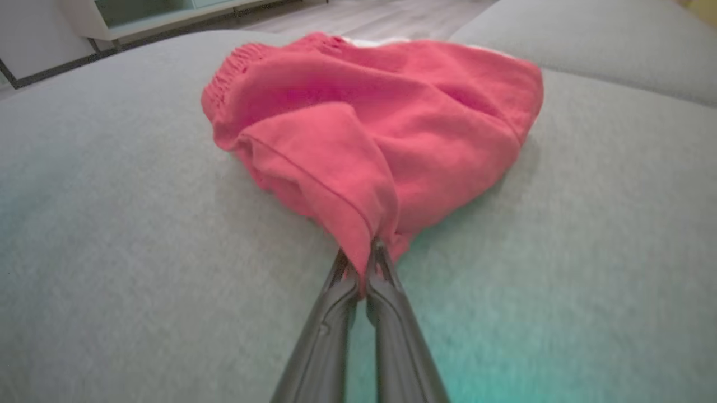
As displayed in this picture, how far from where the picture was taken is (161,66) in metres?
0.31

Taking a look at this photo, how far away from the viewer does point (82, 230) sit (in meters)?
0.15

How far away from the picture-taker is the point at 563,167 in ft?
0.52

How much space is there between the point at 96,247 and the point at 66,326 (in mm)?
43

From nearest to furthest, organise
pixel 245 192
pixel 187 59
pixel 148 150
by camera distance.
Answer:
pixel 245 192, pixel 148 150, pixel 187 59

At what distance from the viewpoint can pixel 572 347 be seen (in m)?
0.10

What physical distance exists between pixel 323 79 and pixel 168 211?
112 mm

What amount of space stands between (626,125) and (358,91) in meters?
0.20

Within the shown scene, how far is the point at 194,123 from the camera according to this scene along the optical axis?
210mm

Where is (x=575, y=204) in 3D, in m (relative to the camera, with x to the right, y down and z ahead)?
(0.110, -0.010, 0.138)

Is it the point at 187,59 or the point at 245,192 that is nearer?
the point at 245,192

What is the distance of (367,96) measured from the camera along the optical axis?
0.430ft

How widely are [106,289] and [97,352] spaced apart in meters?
0.03

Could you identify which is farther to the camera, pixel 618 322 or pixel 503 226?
pixel 503 226

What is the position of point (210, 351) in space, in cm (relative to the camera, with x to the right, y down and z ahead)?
(-5.8, 5.0, 10.8)

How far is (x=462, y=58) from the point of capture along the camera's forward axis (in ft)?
0.50

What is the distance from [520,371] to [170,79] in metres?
0.37

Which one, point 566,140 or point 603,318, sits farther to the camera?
point 566,140

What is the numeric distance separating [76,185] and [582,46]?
66.4 centimetres

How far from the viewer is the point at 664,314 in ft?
0.33

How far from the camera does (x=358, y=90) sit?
0.429 feet

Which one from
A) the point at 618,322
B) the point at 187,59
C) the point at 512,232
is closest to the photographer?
the point at 618,322

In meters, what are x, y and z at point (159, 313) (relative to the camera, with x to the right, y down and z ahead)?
(-0.087, 0.039, 0.119)
